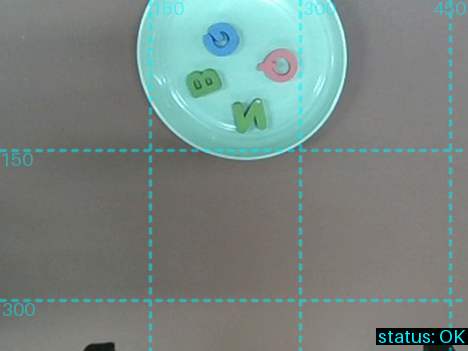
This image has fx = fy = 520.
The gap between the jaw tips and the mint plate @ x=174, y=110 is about 39 centimeters.
